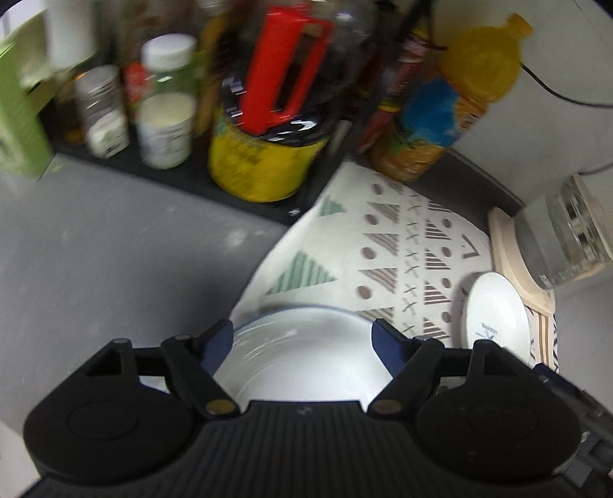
Operator: how far away is the point at x=303, y=360 from the camera in this shot
Use centimeters. A rough figure will do. Don't use digits.
Robot: Twenty-three centimetres.
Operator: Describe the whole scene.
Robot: A grey countertop holds a patterned cloth with white dishes on and near it. Behind them, a black rack holds jars, bottles and a container with a red handle. Black gripper parts are visible along the bottom edge.
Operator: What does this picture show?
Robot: It shows a robot gripper's view of a kitchen-like counter with white dishes, a patterned cloth and a rack of jars and bottles.
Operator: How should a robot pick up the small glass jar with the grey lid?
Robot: Grip its sides gently, keeping it upright
Operator: Which lies at a shorter distance from the camera: the patterned cloth at x=387, y=244 or the grey countertop at x=100, y=252?
Robot: The grey countertop.
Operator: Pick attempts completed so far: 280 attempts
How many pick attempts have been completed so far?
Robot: 280 attempts
